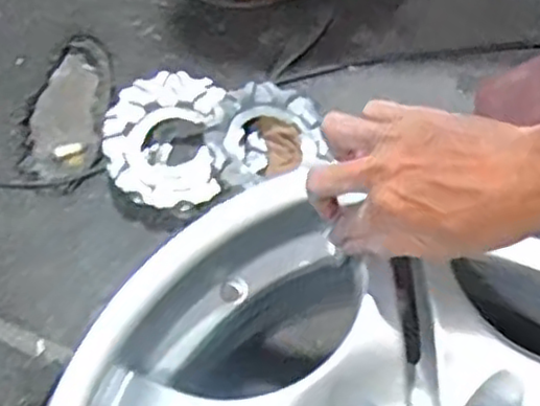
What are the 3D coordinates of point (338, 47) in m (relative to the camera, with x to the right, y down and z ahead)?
(0.078, -0.176, 0.842)

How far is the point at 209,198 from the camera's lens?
0.72 m

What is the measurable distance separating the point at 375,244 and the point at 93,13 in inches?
21.33

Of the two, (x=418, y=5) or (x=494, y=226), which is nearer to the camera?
(x=494, y=226)

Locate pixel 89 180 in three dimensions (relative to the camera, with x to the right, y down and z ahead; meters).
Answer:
(-0.181, -0.023, 0.755)

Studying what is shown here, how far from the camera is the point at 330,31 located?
0.84 metres

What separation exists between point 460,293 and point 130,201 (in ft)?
1.24

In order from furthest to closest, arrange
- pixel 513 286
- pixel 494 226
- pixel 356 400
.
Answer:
1. pixel 513 286
2. pixel 356 400
3. pixel 494 226

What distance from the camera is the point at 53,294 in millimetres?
706

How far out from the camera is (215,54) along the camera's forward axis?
842 mm

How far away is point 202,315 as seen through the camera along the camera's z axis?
516 millimetres

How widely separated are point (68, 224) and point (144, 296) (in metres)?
0.26

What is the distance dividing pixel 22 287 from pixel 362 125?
41.2 cm

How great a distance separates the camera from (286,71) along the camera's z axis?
829 millimetres

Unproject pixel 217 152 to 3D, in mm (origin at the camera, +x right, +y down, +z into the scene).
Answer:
(-50, -49, 716)

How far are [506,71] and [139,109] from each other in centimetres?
38.4

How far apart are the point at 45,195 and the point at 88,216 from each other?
0.163 ft

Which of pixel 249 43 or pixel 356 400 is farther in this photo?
pixel 249 43

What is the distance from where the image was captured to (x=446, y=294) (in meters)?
0.47

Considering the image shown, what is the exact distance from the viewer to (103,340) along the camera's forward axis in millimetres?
484

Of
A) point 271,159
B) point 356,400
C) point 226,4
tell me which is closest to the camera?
point 356,400

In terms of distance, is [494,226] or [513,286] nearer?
[494,226]

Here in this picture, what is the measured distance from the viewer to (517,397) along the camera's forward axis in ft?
1.53
